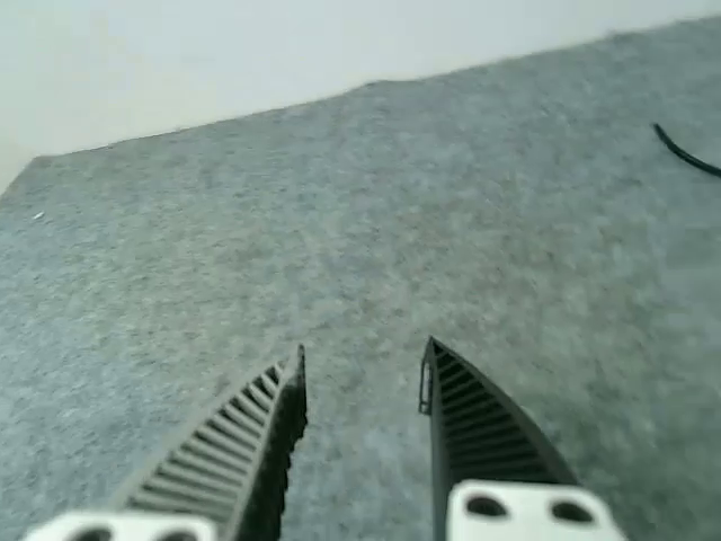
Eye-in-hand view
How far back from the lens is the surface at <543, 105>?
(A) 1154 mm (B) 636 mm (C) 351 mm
C
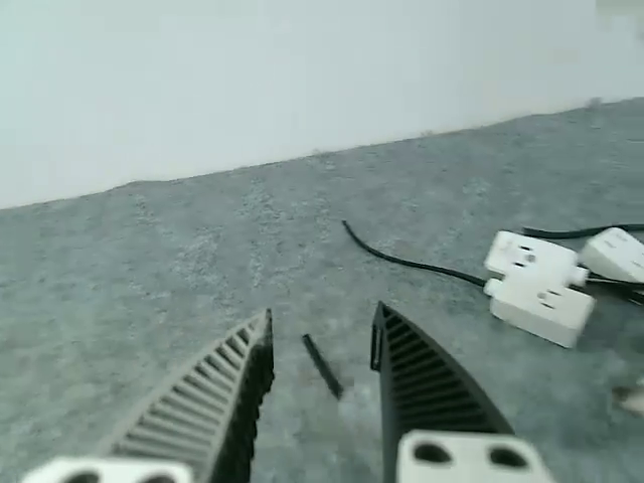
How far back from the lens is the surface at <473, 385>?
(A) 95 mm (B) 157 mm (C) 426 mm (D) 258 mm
A
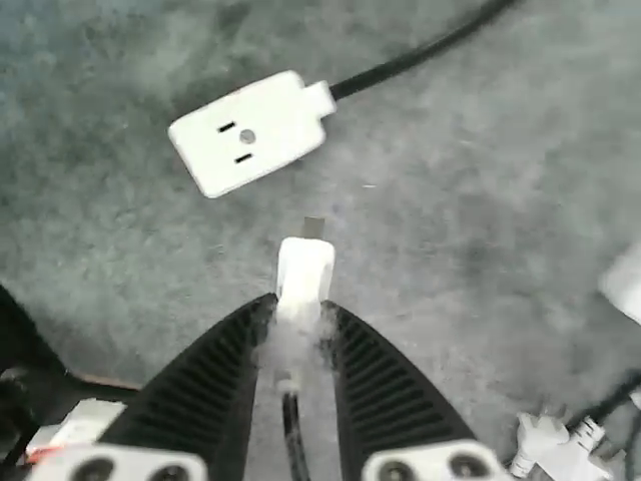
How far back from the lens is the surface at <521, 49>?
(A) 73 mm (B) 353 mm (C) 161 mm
C
